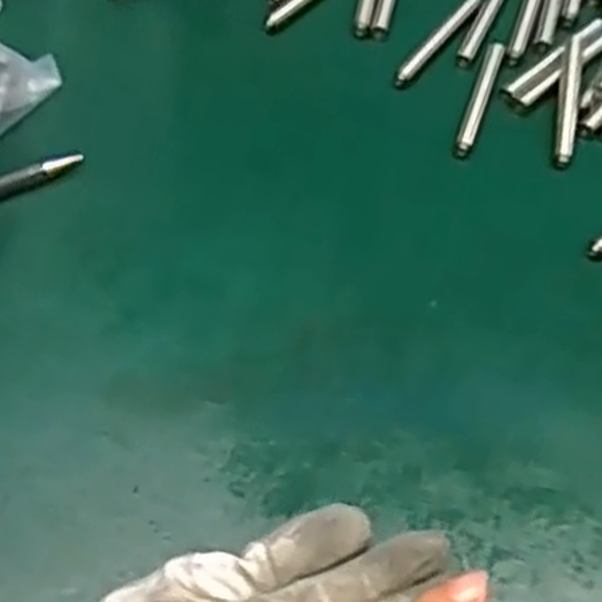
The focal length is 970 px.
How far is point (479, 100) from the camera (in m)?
0.394
